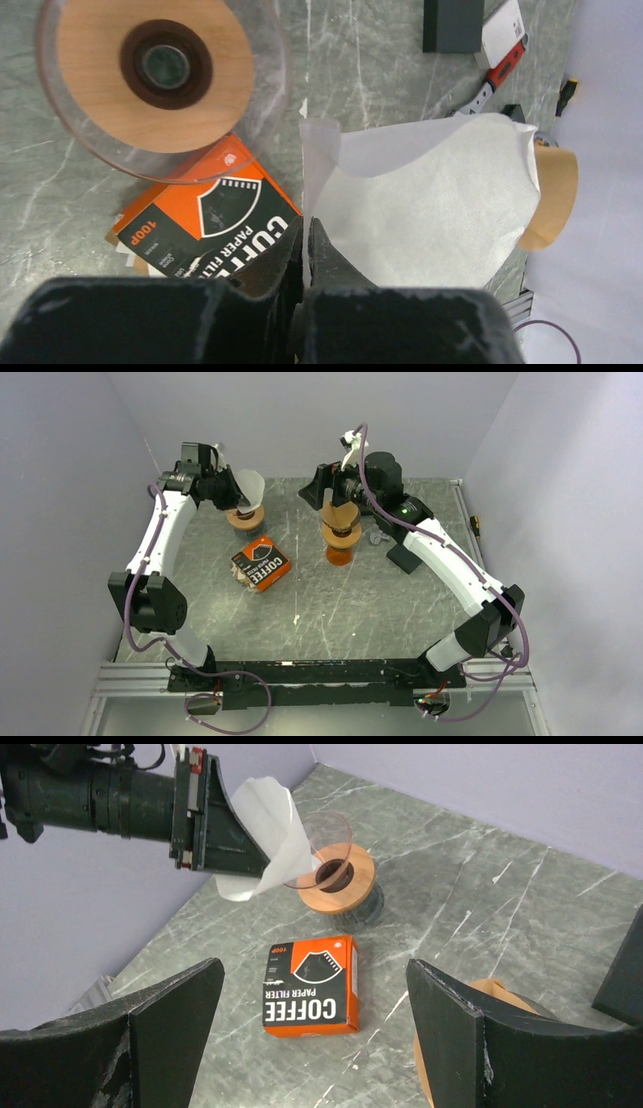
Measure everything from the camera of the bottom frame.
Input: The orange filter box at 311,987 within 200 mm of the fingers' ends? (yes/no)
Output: no
